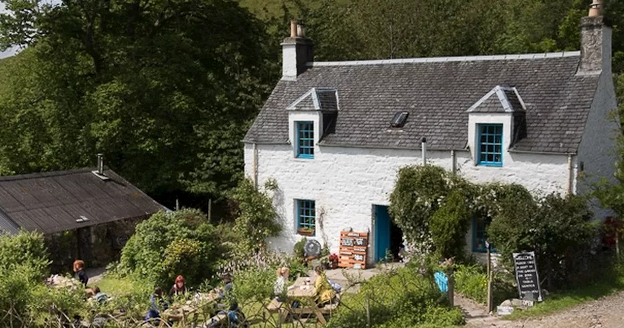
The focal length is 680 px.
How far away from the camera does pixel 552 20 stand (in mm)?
40255

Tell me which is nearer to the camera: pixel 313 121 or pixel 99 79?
pixel 313 121

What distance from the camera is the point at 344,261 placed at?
23.1m

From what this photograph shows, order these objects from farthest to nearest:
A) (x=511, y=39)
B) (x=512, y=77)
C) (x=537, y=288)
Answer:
1. (x=511, y=39)
2. (x=512, y=77)
3. (x=537, y=288)

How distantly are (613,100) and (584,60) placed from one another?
6.51ft

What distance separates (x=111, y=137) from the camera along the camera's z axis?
30467mm

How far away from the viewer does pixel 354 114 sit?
2397 cm

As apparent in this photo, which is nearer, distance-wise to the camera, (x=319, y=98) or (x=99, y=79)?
(x=319, y=98)

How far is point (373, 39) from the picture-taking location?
3900 centimetres

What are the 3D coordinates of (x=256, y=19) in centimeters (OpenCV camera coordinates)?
(-295, -772, 3610)

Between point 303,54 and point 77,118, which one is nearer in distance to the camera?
point 303,54

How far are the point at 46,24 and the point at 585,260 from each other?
26003mm

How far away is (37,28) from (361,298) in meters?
23.4

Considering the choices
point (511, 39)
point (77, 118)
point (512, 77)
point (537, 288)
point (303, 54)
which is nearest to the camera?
point (537, 288)

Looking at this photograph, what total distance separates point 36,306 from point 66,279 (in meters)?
2.85

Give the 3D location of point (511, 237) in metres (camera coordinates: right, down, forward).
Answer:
(5.21, 1.92, 17.68)

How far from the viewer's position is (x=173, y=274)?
2082 cm

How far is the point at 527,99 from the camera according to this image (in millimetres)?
21145

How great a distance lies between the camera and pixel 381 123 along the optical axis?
23194 mm

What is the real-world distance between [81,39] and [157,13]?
4422 mm

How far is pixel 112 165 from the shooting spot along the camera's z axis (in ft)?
107

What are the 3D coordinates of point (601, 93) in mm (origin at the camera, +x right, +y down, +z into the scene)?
(8837, -2150, 20699)

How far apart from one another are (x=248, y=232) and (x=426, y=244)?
272 inches
